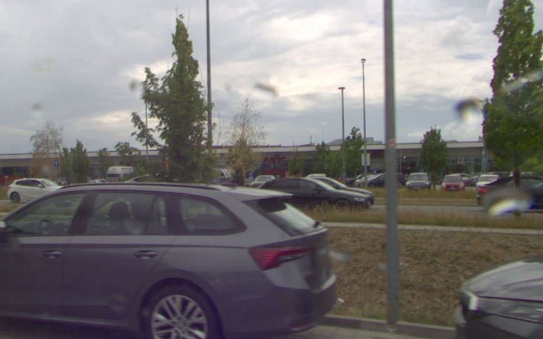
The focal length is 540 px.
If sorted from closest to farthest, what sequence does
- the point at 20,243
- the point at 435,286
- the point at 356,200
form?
the point at 20,243, the point at 435,286, the point at 356,200

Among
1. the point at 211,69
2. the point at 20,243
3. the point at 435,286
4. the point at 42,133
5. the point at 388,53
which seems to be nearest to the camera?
the point at 20,243

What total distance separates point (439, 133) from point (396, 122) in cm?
3944

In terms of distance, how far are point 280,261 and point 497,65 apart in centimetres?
1532

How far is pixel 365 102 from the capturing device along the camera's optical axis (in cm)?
4582

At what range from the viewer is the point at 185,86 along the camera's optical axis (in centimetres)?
1153

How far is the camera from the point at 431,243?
13.2 meters

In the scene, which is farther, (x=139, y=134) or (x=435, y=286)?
(x=435, y=286)

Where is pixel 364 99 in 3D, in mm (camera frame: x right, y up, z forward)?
(7286, 5435, 45884)

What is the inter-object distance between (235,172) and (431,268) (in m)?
36.5

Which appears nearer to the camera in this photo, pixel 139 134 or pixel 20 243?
pixel 20 243

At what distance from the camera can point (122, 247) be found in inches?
175

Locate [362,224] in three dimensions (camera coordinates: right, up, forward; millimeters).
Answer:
(2688, -1613, 17337)

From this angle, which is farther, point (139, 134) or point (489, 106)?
point (489, 106)

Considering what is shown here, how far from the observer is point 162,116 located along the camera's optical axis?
11.3m

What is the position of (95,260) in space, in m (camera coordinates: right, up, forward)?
(-1.52, -0.77, 4.54)

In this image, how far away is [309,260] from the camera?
457cm

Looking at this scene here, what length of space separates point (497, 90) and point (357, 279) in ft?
27.5

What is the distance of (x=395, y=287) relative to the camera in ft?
40.0

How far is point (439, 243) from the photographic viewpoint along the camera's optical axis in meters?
13.2

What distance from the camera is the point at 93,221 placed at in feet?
15.7

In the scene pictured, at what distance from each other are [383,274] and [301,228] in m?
8.61

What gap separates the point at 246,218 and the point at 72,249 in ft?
5.17
